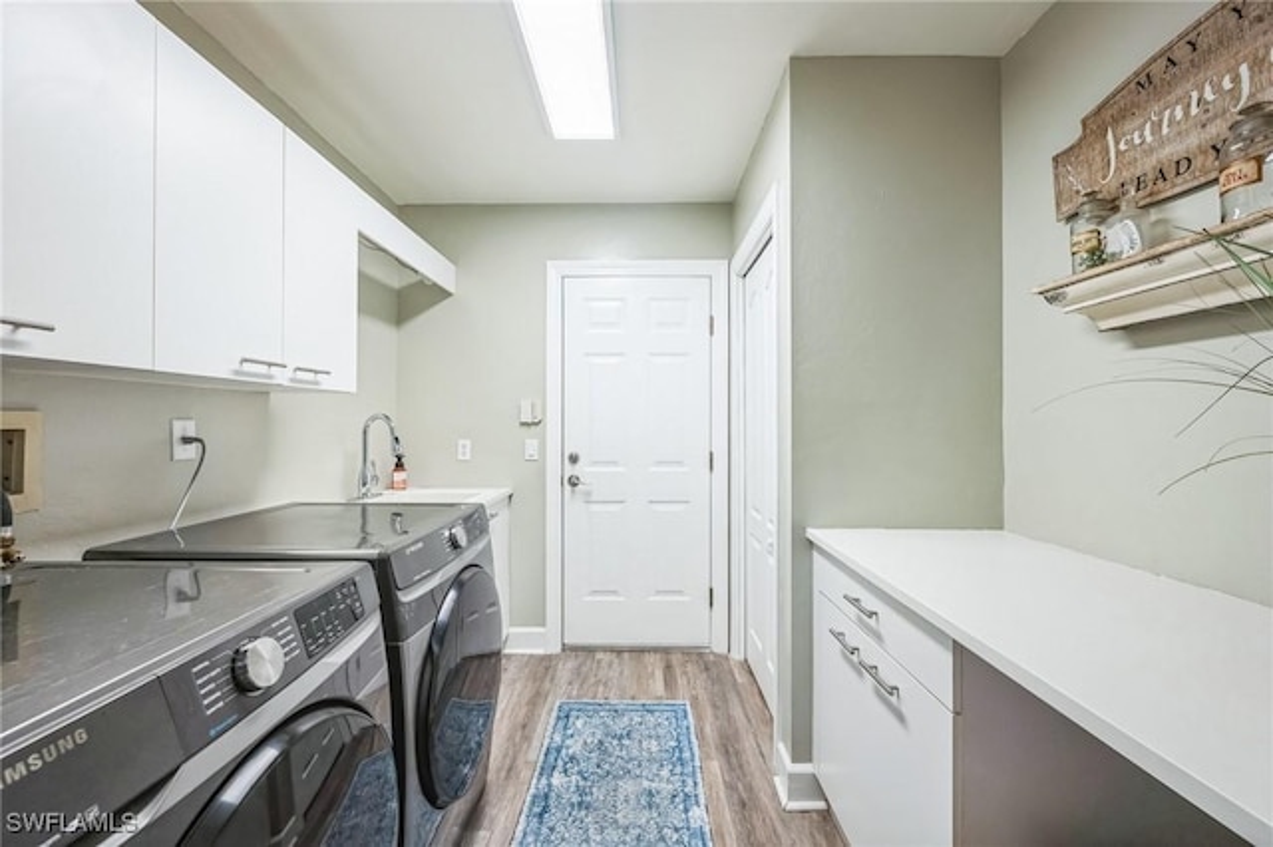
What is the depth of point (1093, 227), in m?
1.344
